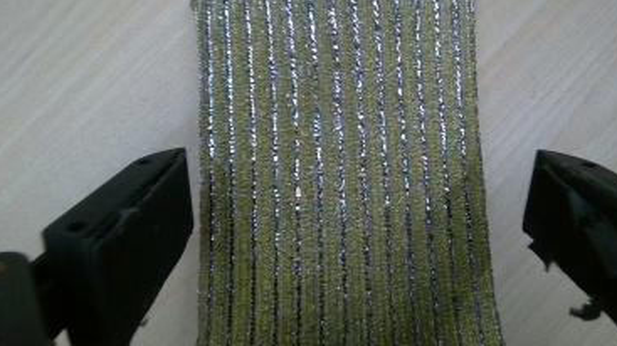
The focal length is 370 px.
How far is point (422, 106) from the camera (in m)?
0.12
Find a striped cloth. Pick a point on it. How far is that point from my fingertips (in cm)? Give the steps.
Where the fingertips would meet: pixel (355, 168), depth ≈ 11.4 cm
Striped cloth: pixel (345, 254), depth ≈ 9.8 cm
Ahead = object depth − fingertip depth = 9.8 − 11.4 = -1.6 cm
Right of the fingertips ≈ -0.4 cm
Down from the fingertips ≈ 2.2 cm
Distance = √(ahead² + right² + down²) = √((-1.6)² + (-0.4)² + 2.2²) = 2.7 cm
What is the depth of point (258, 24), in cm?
10.9
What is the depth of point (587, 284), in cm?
7.2
